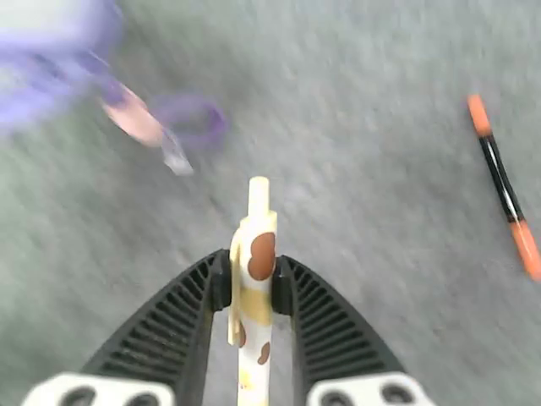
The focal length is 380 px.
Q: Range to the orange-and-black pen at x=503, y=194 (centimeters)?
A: 29.6 cm
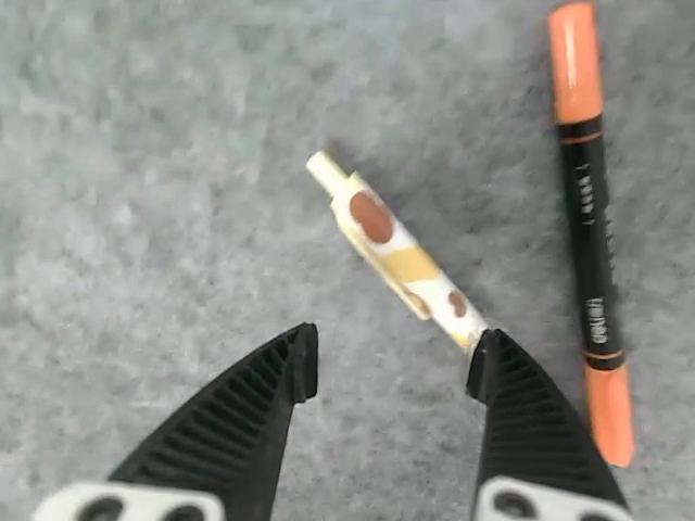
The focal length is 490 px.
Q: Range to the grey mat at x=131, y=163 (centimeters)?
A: 13.4 cm
